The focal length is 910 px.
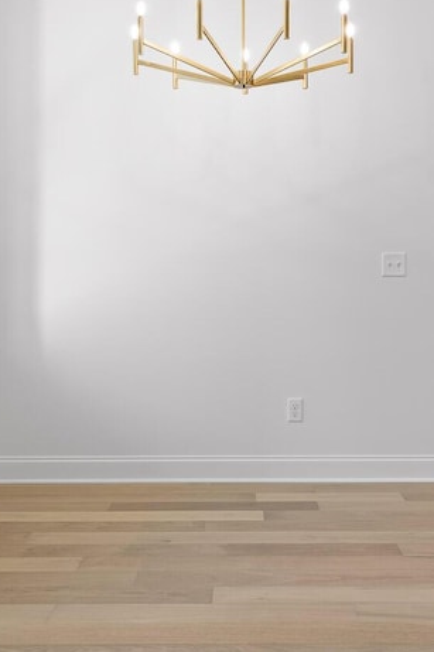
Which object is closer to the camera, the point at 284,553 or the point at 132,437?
the point at 284,553

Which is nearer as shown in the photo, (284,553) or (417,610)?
(417,610)

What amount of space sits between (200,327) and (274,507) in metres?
0.97

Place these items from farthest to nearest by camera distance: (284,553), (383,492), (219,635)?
(383,492)
(284,553)
(219,635)

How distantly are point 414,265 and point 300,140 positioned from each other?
0.83 m

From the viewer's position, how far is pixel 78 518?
389 cm

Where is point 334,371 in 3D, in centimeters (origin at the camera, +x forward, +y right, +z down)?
(449, 58, 22)

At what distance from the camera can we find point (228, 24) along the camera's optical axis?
4.38 meters

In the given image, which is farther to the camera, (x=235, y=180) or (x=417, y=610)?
(x=235, y=180)

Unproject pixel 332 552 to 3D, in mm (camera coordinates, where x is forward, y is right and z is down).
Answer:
(3382, 426, 823)

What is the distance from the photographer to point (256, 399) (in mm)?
4505

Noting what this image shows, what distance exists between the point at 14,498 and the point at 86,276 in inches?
42.9

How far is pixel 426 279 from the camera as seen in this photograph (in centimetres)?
445

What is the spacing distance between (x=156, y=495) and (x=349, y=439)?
39.0 inches

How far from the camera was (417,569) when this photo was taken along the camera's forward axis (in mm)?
3177

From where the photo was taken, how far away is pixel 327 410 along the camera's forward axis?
4.50 meters

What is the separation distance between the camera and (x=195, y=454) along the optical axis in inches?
179

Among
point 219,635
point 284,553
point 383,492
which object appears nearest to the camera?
point 219,635

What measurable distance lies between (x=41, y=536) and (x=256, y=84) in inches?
76.9

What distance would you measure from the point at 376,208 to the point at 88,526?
2.02 m

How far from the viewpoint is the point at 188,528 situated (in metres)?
3.71

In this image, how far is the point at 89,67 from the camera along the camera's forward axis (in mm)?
4419

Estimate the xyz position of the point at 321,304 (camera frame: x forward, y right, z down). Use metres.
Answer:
(4.48, 0.52, -0.11)
